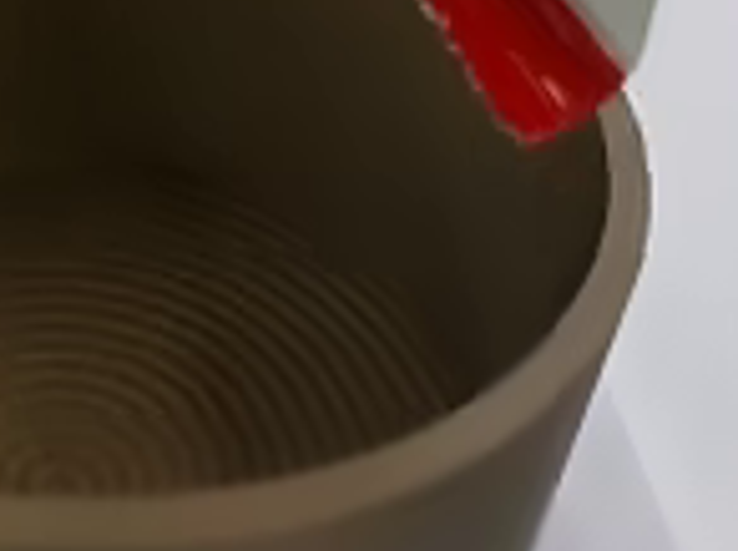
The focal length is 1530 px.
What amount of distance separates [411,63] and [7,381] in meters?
0.109

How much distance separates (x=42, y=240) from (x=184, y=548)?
0.589 feet

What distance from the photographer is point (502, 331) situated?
0.289 metres

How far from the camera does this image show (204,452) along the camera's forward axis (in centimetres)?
32.4

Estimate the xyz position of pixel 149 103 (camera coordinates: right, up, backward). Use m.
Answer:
(-0.048, 0.037, -0.332)

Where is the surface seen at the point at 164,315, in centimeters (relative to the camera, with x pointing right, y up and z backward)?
(-4.4, -0.9, -33.5)

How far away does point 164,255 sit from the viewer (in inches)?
13.33

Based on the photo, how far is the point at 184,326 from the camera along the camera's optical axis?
0.335 meters

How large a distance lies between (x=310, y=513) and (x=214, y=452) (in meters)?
0.155

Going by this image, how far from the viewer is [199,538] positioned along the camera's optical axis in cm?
16.7

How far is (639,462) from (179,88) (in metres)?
0.150

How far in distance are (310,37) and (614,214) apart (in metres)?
0.109

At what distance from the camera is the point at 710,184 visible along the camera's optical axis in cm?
47.5

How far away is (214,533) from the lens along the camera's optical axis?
0.550 feet

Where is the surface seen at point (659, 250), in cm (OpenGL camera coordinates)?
(8.5, 0.7, -44.8)

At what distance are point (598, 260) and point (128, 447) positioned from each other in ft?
0.477

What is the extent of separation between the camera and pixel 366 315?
0.327m

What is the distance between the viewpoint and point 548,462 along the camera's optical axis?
205 mm
